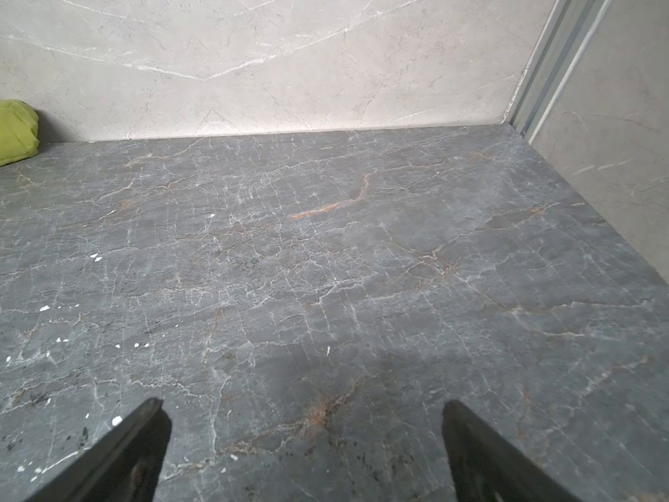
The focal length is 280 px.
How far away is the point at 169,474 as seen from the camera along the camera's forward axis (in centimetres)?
14.4

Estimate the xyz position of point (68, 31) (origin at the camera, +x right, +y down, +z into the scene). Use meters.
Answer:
(-0.330, -0.256, 0.313)

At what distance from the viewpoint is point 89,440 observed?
150 mm

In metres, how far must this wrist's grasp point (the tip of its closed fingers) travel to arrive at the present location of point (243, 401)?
0.096

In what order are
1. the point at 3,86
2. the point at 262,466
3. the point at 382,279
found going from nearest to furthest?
the point at 262,466 → the point at 382,279 → the point at 3,86

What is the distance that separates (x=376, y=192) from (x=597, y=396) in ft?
0.704

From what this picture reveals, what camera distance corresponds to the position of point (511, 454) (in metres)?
0.074

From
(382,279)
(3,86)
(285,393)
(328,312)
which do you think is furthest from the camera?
(3,86)

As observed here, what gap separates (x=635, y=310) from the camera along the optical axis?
224 mm

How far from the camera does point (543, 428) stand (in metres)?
0.172

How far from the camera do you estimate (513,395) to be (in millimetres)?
182

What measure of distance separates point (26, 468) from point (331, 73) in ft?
1.456

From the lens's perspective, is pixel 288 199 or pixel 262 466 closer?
pixel 262 466

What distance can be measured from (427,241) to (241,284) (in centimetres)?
16.7

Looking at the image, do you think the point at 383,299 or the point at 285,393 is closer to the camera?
the point at 285,393

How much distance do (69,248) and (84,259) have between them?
27 millimetres

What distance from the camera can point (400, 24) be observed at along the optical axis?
1.147 feet

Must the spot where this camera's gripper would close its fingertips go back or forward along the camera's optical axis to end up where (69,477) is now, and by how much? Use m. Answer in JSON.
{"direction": "back", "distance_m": 0.039}

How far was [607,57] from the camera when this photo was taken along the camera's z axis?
336 millimetres

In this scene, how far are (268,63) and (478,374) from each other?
0.391m

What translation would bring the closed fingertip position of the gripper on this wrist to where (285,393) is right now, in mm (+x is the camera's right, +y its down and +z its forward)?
(-20, 34, 80)

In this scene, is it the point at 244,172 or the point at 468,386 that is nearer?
the point at 468,386

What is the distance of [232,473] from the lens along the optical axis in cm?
14.7

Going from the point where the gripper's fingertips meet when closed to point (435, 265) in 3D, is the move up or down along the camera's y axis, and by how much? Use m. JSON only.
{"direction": "up", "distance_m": 0.038}

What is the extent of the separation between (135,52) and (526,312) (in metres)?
0.498

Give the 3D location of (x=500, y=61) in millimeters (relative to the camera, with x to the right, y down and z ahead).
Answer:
(212, -231, 390)

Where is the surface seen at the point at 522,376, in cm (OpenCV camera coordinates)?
(11.6, 7.3, 18.9)
